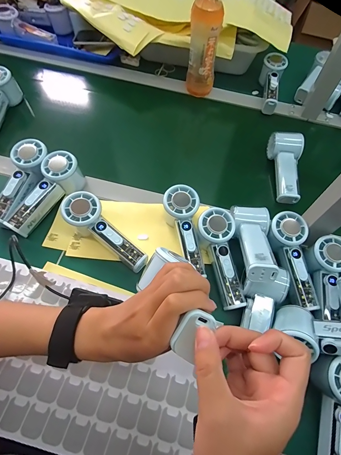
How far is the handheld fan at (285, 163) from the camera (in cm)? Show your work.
Opposite edges: (286, 132), (280, 203)
True size: about 14.2 cm
Apparent size = sqrt((286 - 280)^2 + (203 - 132)^2) = 71 px
Focal length: about 260 px
Distance from the camera = focal length * true size / apparent size = 260 * 14.2 / 71 = 52.0 cm
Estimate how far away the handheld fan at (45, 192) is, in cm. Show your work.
Opposite edges: (74, 156), (22, 237)
True size: about 16.6 cm
Apparent size = sqrt((74 - 22)^2 + (237 - 156)^2) = 96 px
Distance from the camera = focal length * true size / apparent size = 260 * 16.6 / 96 = 45.0 cm
